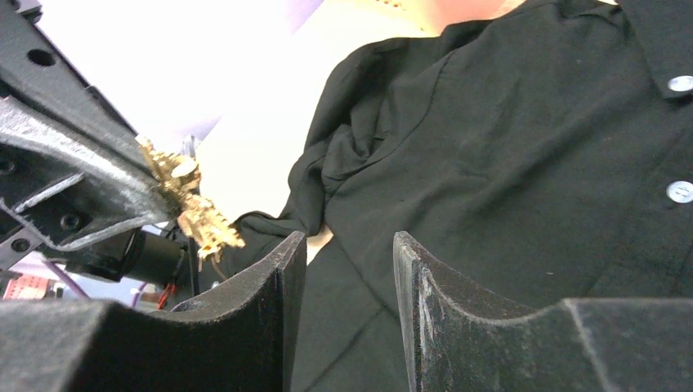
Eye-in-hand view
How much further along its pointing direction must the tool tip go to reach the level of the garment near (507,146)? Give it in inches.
~4.4 inches
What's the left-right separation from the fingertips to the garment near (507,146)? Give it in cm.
right 11.4 centimetres
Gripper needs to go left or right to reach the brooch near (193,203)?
left
